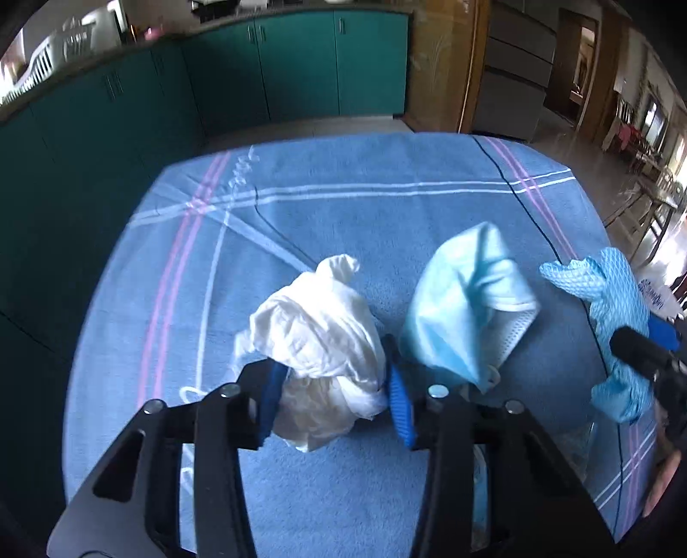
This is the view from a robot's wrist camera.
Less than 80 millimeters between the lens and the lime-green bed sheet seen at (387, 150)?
can't see any lime-green bed sheet
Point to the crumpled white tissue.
(318, 339)
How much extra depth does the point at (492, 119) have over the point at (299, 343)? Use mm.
~1183 millimeters
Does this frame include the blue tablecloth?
yes
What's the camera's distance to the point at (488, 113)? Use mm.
~1236 millimeters
